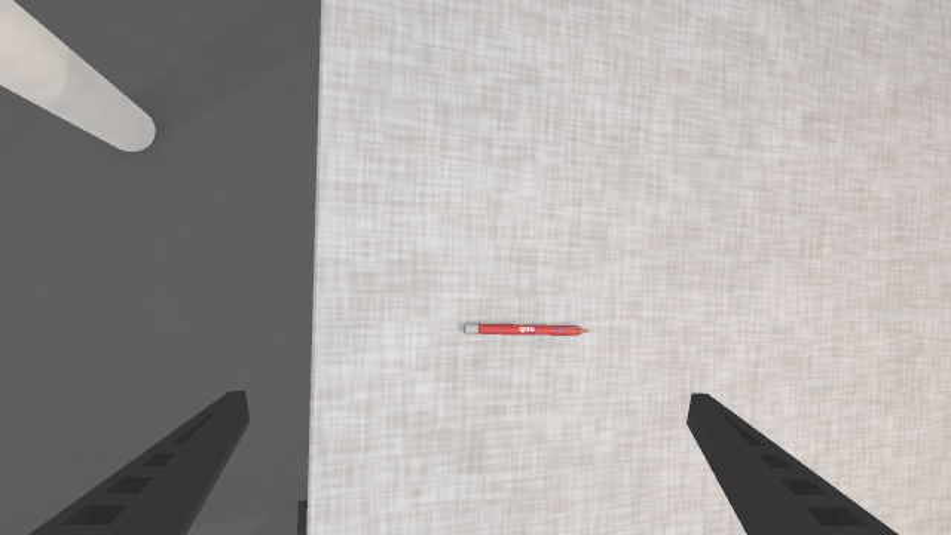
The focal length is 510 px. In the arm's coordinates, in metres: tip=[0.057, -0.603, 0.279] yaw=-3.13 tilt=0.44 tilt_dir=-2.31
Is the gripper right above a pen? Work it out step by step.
Pen: at (523, 329)
Where the gripper would land: (354, 295)
Gap right in the picture: about 0.130 m
Gap up in the picture: about -0.029 m
Picture right, in the arm's axes = (cos(yaw), sin(yaw)) = (cos(-3.13), sin(-3.13)) = (-1.000, -0.012)
Picture up, in the arm's axes = (-sin(yaw), cos(yaw)) = (0.012, -1.000)
Move = gap right * picture right + gap up * picture up = 0.130 * (-1.000, -0.012) + (-0.029) * (0.012, -1.000) = (-0.130, 0.027) m
Goal = tip + move = (0.057, -0.603) + (-0.130, 0.027) = (-0.073, -0.576) m
Length of the move = sqrt((-0.130)^2 + 0.027^2) = 0.133 m
Lined up (within 0.02 m)? 0.133 >= 0.02, so no
